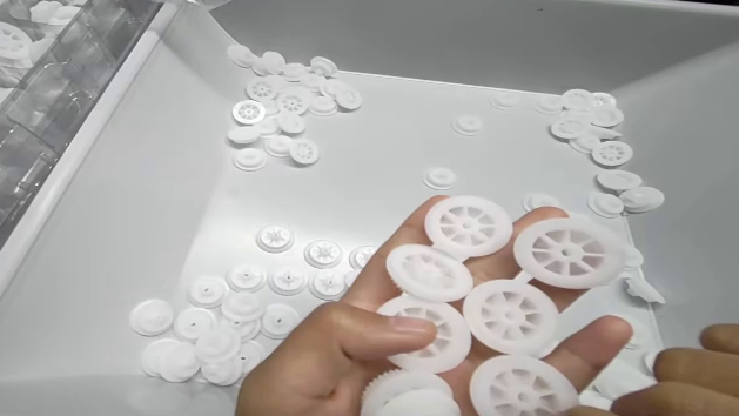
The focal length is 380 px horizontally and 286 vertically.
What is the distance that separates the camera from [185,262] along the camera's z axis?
234 mm

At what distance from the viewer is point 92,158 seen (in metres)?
0.188

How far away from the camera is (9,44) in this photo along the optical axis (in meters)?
0.174

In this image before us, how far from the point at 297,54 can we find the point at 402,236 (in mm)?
299

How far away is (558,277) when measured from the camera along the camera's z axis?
0.426ft

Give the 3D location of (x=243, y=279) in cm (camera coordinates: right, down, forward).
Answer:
(-8.5, 6.3, 24.0)

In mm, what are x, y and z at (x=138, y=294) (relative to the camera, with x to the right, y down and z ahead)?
(-141, 71, 206)

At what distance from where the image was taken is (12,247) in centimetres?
14.9

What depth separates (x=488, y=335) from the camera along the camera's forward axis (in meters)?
0.123

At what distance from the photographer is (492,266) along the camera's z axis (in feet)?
0.461

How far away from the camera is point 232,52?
0.319 m

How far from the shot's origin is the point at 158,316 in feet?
0.684

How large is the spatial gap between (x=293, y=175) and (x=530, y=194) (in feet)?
0.626

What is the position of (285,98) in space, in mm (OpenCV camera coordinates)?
(-76, -128, 322)

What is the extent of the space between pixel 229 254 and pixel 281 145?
125mm
